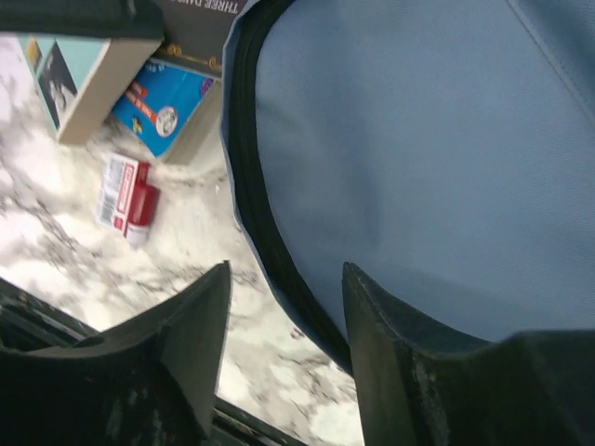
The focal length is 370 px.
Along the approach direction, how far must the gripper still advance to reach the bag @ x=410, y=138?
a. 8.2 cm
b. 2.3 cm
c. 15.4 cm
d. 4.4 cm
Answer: a.
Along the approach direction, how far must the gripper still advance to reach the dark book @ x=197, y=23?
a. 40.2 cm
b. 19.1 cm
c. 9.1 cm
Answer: b.
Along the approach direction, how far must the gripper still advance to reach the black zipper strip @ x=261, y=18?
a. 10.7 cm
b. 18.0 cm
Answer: a.
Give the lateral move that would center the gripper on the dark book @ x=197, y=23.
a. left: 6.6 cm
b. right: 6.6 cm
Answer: a.
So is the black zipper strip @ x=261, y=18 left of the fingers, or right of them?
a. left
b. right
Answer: a.
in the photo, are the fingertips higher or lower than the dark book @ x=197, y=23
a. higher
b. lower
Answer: b.
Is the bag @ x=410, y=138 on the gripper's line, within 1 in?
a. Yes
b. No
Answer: b.
